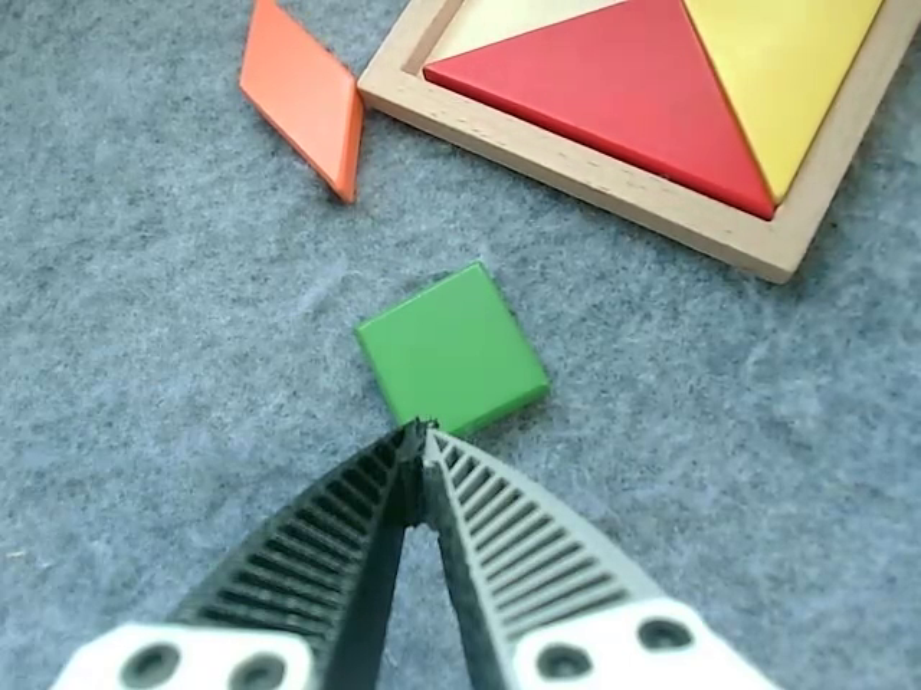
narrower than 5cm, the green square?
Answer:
yes
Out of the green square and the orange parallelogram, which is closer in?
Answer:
the green square
